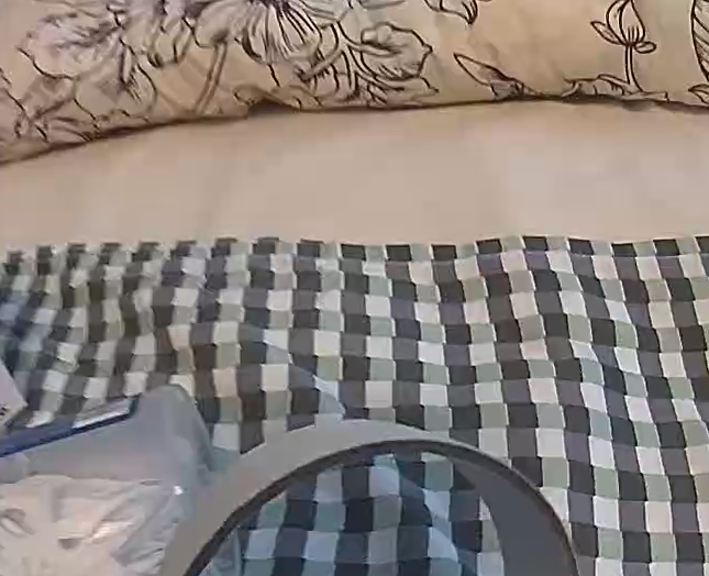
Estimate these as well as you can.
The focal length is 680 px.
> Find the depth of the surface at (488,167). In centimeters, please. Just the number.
32.5
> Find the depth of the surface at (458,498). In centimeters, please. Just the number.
19.9
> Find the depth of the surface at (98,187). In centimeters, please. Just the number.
35.9
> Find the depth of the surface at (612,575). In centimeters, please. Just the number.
17.7
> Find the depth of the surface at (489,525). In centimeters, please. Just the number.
19.1
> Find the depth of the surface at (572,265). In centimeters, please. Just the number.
25.7
